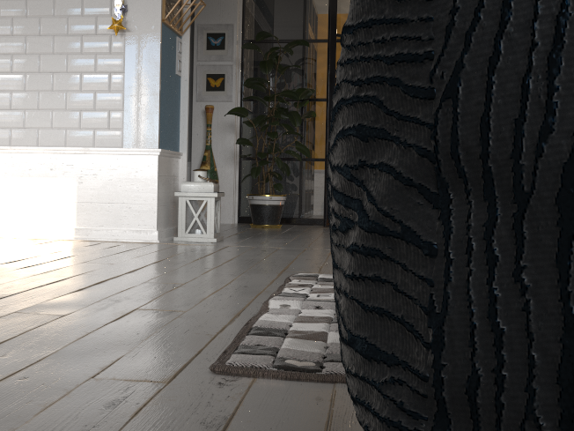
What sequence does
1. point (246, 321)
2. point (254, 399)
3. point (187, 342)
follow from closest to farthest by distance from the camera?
1. point (254, 399)
2. point (187, 342)
3. point (246, 321)

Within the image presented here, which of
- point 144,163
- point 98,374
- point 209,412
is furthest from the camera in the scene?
point 144,163

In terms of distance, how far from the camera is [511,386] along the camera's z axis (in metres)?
0.40

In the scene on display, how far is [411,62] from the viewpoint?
435 mm

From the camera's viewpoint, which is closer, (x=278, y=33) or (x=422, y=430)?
(x=422, y=430)

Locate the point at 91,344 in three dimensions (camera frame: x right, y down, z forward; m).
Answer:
(-0.46, 0.30, 1.83)

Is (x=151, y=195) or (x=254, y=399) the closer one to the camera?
(x=254, y=399)

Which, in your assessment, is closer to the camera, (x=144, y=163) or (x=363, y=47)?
(x=363, y=47)

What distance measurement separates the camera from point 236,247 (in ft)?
15.5

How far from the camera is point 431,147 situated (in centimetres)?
43

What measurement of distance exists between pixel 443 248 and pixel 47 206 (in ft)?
15.9

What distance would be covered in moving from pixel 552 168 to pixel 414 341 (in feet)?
0.41

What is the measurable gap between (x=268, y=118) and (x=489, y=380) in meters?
6.54

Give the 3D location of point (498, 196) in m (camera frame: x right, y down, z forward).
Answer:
(0.11, -0.01, 0.41)

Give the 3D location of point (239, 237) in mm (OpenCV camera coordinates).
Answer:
(-340, 158, 5596)

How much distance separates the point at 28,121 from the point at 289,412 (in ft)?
13.5

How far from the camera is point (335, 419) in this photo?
1.31 m

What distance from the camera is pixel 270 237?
5687 mm

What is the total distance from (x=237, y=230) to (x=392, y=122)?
597 centimetres

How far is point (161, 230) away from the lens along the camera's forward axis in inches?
196

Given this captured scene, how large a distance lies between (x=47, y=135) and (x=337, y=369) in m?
3.83

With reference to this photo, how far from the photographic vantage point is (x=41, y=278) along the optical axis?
3.00 m

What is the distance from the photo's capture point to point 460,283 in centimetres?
42
